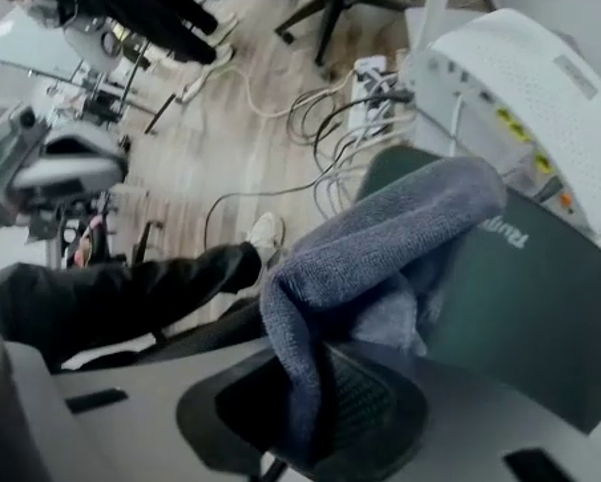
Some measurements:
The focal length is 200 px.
Give a pixel on the wood-plank floor, and its distance along the optical axis in millimeters.
Answer:
[291, 57], 713 mm
How far does the camera sit from the spot at [270, 164] (millimeters)?
Answer:
The depth is 729 mm.
Length of the straight line joining the spot at [428, 104] and the spot at [286, 180] (millimeters)?
Answer:
roughly 586 mm
